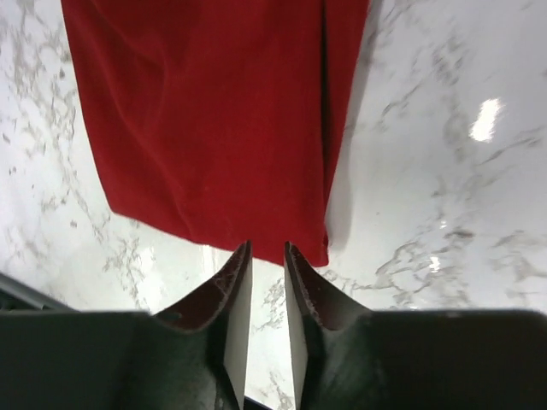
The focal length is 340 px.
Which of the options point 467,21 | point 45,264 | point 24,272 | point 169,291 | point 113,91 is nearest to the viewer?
point 467,21

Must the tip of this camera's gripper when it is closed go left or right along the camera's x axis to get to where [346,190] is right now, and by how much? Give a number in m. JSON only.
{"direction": "right", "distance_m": 0.045}

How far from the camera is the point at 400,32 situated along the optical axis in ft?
0.487

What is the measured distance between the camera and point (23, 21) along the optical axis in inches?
9.78

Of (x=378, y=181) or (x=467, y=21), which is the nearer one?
(x=467, y=21)

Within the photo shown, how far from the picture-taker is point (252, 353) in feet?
0.963

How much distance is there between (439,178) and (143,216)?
0.670 feet

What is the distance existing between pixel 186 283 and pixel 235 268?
0.199 m

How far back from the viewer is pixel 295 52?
0.159 meters

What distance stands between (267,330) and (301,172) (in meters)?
0.151

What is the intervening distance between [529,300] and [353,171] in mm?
113

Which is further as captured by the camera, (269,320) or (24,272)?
(24,272)

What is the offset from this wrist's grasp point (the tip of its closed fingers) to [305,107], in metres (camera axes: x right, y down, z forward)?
(0.019, -0.070, 0.019)

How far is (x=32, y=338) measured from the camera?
3.2 centimetres

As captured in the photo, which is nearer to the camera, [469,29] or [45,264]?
[469,29]

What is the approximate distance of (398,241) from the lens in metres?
0.190

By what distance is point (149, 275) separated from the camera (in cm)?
31.4

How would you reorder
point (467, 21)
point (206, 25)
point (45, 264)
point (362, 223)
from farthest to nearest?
point (45, 264), point (362, 223), point (206, 25), point (467, 21)

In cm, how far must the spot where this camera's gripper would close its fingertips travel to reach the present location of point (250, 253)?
1.4

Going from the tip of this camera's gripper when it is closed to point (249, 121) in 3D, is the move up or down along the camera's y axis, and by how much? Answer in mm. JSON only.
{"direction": "up", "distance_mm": 67}

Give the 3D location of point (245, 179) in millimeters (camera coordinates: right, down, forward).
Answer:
(-16, -16, 200)

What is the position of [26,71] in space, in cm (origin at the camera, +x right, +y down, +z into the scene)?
(-20.1, -11.0, 27.0)

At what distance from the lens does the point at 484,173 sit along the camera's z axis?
15.7cm

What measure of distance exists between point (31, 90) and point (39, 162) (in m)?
0.071

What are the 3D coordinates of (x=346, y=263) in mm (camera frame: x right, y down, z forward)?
(47, 36, 211)

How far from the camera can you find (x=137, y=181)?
0.240 meters

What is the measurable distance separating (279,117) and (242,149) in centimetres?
3.1
